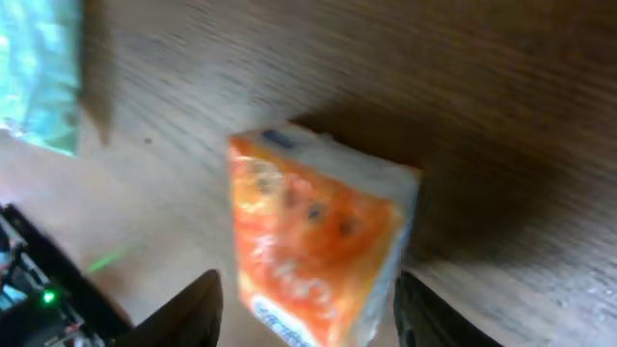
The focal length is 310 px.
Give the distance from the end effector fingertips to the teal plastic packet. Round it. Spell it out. fifteen centimetres
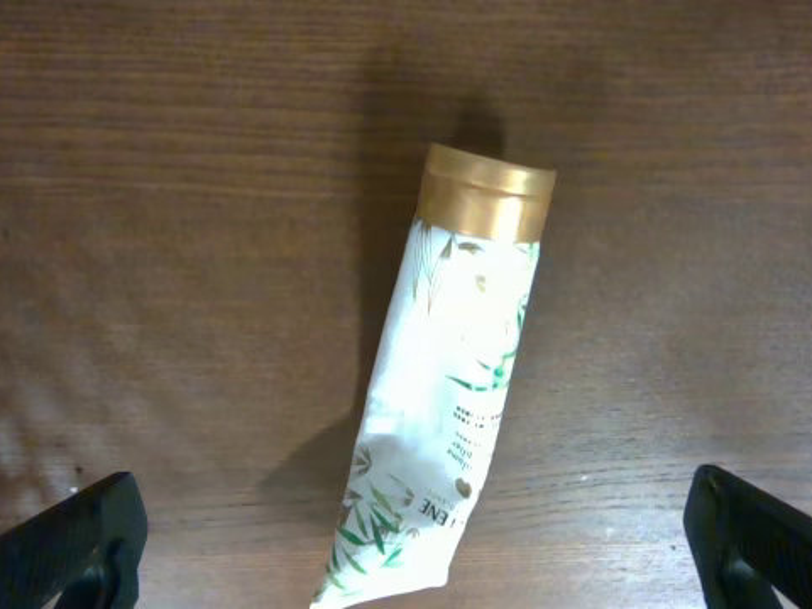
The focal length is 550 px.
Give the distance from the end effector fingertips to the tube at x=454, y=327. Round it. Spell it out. eleven centimetres
